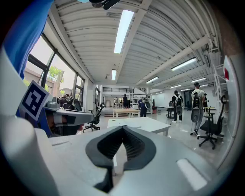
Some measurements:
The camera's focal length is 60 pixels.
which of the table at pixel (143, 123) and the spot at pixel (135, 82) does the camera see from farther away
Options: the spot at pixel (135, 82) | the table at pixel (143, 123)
the spot at pixel (135, 82)
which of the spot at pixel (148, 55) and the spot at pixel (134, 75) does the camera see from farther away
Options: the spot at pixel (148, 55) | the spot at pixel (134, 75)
the spot at pixel (134, 75)
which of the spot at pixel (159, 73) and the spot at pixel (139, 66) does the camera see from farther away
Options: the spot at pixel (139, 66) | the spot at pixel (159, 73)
the spot at pixel (159, 73)
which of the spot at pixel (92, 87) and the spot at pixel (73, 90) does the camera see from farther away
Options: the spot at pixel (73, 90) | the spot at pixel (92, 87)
the spot at pixel (92, 87)
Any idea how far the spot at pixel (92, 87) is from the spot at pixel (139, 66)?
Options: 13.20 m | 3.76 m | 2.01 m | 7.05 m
3.76 m
